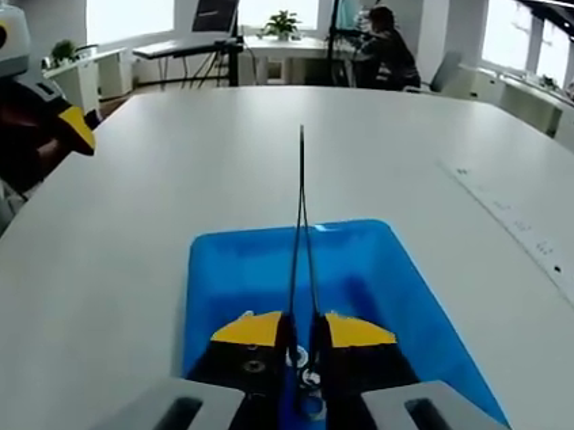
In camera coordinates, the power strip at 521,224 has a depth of 25.4 centimetres.
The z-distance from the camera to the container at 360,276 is 19.4 centimetres.
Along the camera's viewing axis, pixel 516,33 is 313.7 centimetres out.
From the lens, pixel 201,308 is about 13.8 centimetres away.
